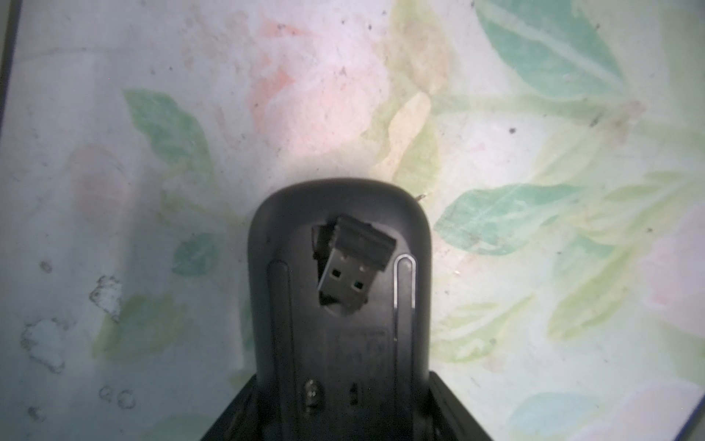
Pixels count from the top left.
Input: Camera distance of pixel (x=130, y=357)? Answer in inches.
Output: 3.9 inches
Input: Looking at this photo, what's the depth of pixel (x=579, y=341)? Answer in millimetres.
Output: 93 millimetres
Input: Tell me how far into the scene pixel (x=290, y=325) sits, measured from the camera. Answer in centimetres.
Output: 6.9 centimetres
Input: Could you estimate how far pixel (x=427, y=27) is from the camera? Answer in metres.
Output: 0.077 metres
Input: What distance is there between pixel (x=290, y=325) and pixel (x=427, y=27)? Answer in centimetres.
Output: 9.4 centimetres
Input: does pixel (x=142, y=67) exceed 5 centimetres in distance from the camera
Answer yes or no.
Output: Yes
